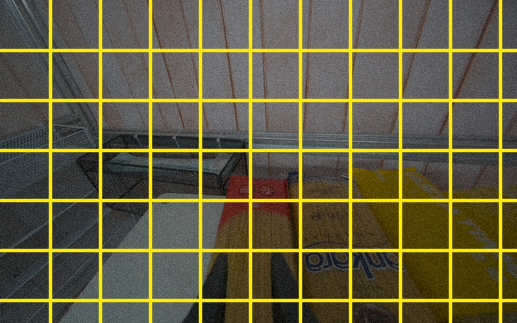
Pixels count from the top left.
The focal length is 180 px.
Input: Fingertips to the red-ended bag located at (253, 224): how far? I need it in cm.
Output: 9.6
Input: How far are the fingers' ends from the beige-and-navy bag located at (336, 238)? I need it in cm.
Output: 11.5
